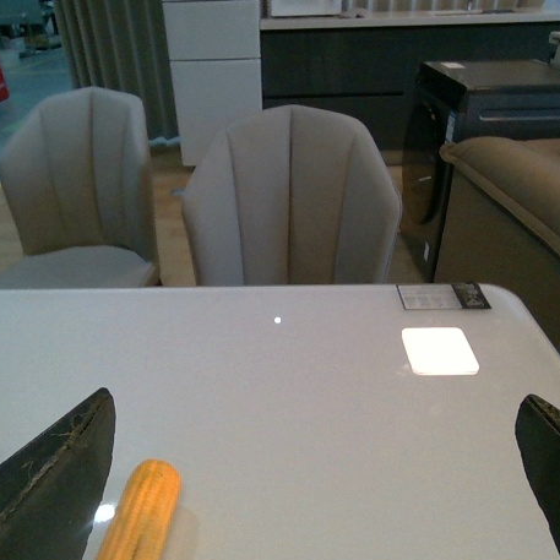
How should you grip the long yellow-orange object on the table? Gently, across its narrow width.
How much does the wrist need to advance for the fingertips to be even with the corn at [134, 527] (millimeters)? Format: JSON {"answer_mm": 176}
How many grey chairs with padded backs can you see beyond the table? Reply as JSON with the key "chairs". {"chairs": 2}
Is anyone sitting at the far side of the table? No, nobody is there.
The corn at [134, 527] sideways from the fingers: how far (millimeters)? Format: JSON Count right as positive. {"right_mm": -125}
